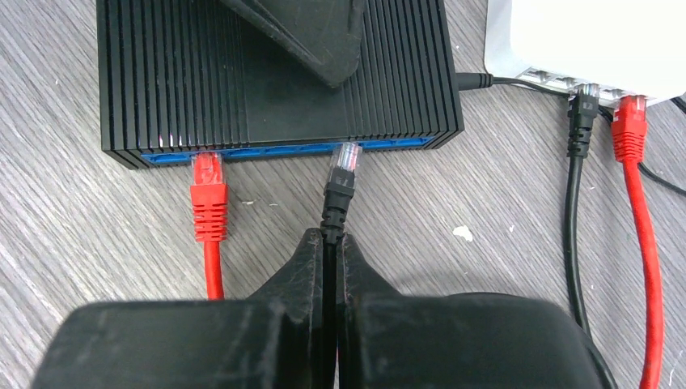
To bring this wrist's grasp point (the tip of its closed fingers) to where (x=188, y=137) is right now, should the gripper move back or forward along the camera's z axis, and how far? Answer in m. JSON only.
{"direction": "back", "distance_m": 0.022}

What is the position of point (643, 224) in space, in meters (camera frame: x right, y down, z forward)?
(0.154, 0.013, 0.175)

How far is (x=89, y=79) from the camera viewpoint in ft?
0.49

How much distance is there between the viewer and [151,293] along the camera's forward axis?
14.5cm

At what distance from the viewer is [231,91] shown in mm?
131

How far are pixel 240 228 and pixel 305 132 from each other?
0.174 ft

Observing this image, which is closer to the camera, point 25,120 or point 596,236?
point 25,120

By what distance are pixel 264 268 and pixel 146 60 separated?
0.09 metres

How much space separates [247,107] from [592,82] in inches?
6.66

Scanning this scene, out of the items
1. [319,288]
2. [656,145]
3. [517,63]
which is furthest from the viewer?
[656,145]

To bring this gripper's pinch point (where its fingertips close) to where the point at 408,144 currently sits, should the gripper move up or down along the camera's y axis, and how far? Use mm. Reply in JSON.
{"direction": "up", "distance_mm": 43}

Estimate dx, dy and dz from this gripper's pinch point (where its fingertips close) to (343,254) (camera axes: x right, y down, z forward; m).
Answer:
(0.005, 0.000, -0.035)

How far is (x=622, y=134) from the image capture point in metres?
0.18

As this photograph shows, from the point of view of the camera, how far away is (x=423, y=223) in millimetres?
170

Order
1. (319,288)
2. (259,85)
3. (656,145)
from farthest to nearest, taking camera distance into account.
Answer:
1. (656,145)
2. (259,85)
3. (319,288)

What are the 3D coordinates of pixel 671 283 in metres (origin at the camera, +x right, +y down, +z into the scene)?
(0.187, 0.047, 0.194)

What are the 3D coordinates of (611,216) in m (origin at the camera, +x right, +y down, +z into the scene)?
(0.151, 0.010, 0.191)

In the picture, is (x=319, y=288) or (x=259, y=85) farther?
(x=259, y=85)

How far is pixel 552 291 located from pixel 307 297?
0.16m

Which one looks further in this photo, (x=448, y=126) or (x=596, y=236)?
(x=596, y=236)

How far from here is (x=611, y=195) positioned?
7.59 inches

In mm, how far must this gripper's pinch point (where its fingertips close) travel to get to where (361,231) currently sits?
20

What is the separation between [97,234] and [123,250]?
12 mm

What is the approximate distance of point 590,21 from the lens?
16.9 centimetres

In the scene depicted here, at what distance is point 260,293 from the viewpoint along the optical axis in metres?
0.08

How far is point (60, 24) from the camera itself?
148 mm

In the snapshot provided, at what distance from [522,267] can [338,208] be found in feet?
0.35
